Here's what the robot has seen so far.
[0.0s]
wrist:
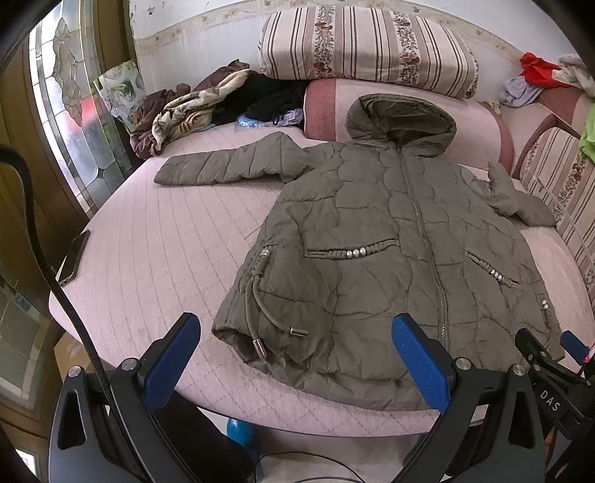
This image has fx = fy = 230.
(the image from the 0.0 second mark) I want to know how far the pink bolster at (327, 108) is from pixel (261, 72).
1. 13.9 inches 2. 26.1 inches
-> 1
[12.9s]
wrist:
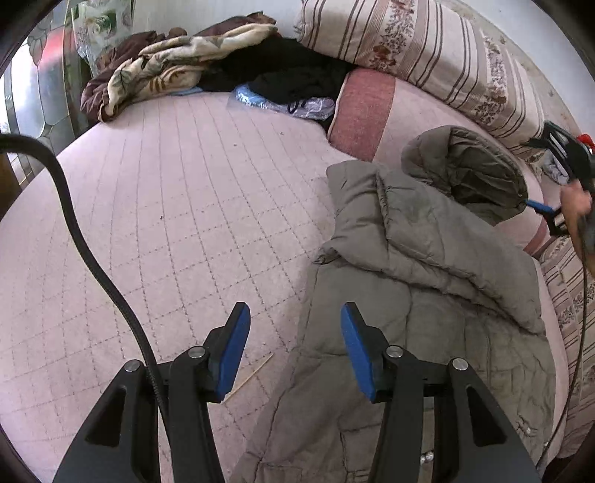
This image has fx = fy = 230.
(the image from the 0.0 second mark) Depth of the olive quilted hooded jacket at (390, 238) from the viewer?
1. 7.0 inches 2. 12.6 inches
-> 2
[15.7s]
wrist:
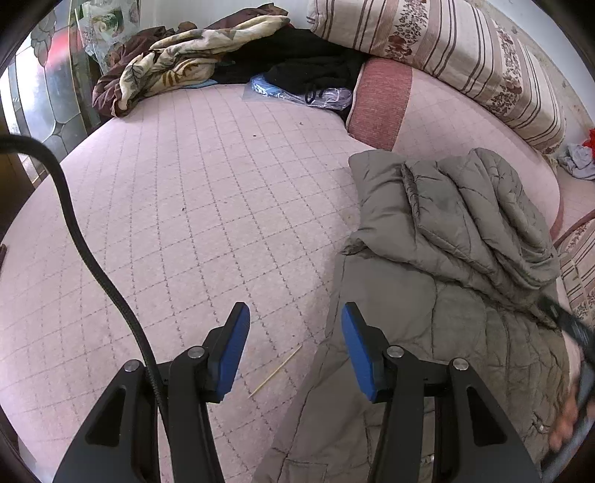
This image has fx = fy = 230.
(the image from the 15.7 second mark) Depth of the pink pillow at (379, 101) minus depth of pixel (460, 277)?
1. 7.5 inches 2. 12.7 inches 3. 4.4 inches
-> 1
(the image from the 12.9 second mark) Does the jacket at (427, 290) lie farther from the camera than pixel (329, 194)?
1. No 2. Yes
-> 1
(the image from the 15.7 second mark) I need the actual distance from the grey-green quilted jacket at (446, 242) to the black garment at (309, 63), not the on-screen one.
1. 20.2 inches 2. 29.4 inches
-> 1
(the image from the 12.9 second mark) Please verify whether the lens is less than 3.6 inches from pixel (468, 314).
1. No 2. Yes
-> 1
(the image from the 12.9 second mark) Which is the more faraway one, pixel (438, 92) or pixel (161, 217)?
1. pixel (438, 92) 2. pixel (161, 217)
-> 1
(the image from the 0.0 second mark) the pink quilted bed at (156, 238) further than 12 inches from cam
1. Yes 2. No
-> 1
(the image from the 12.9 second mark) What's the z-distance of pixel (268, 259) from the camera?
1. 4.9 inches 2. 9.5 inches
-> 2
